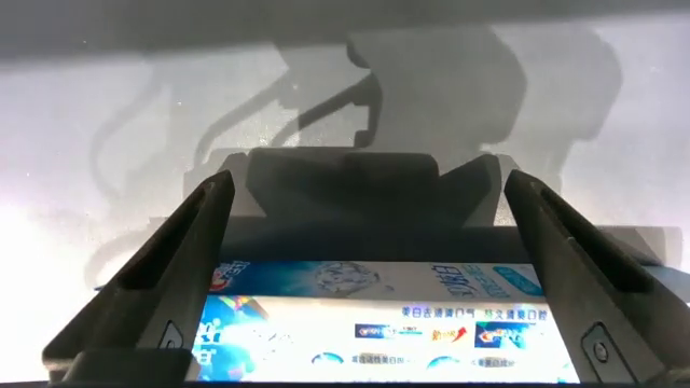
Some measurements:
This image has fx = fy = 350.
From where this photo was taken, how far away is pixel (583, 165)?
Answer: Approximately 0.127 m
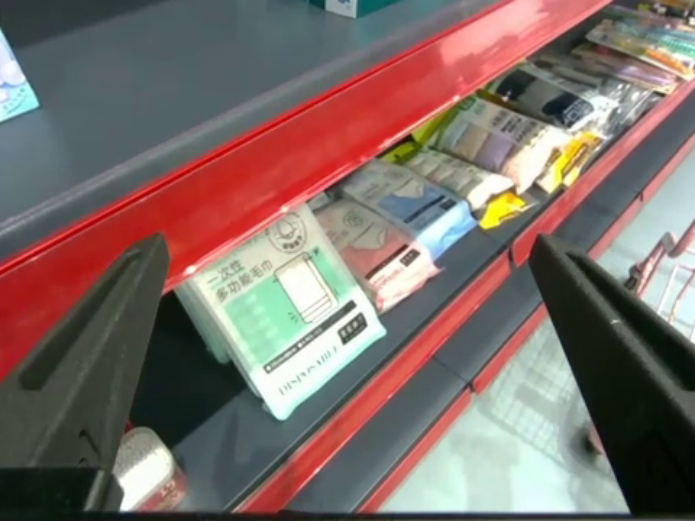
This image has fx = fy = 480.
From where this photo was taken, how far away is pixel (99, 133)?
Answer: Approximately 0.190 m
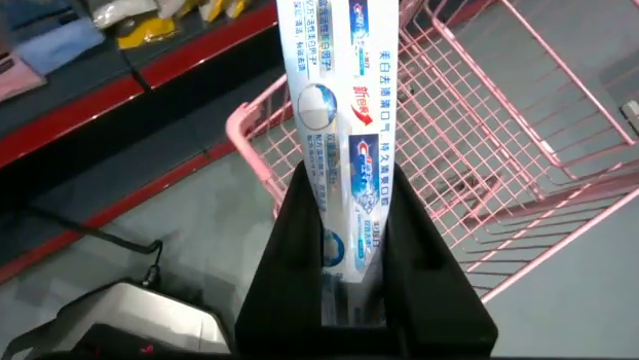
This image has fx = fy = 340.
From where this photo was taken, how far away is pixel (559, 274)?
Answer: Approximately 1.109 m
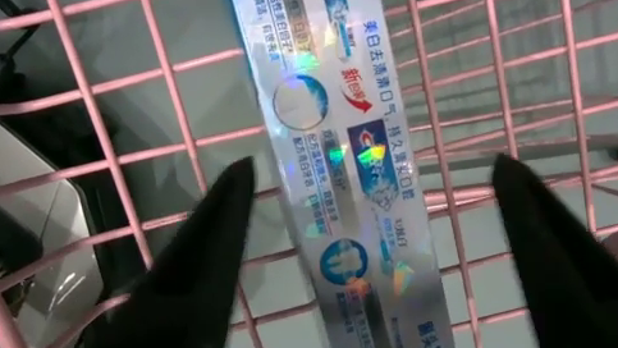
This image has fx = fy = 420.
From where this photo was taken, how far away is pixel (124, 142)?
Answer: Approximately 0.799 m
